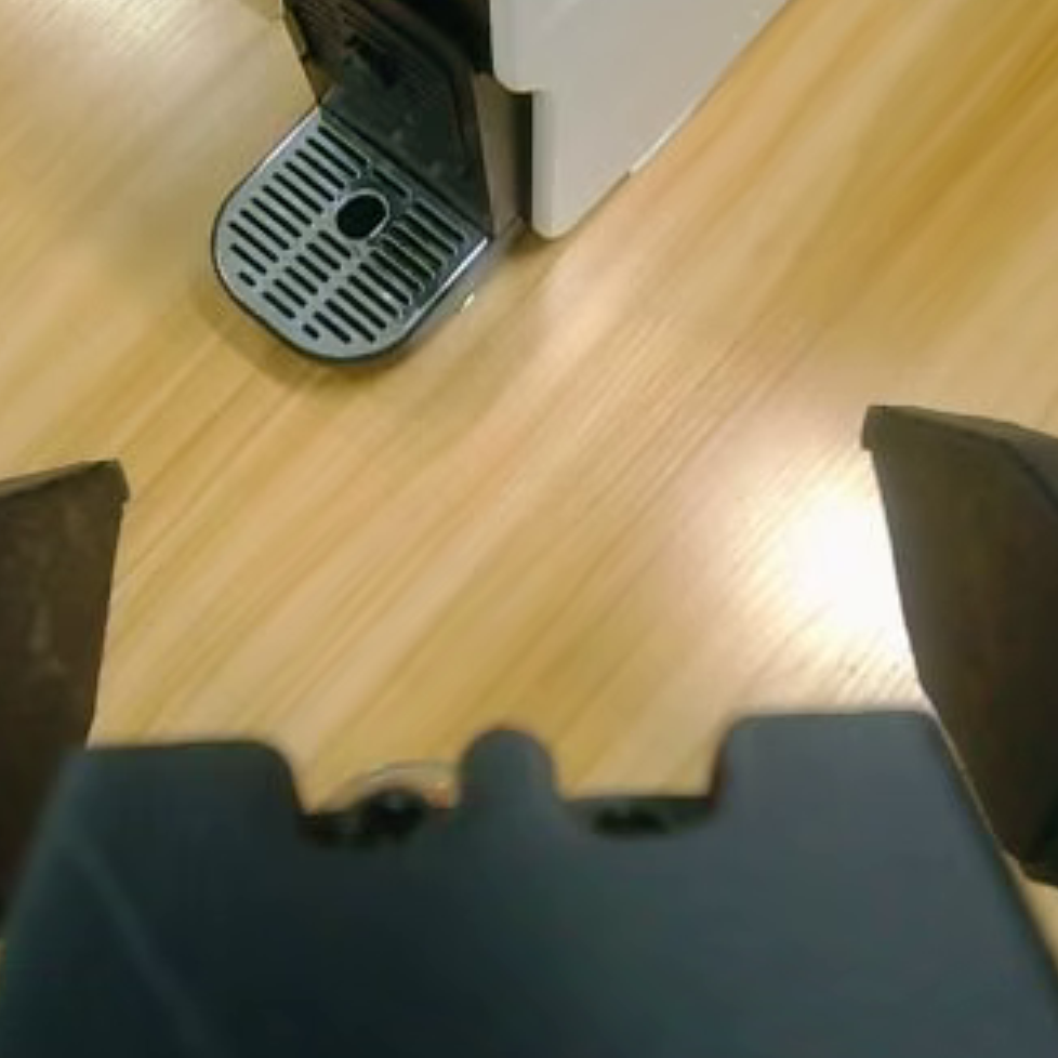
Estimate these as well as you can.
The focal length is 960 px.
true width of the drip tray = 83 millimetres.
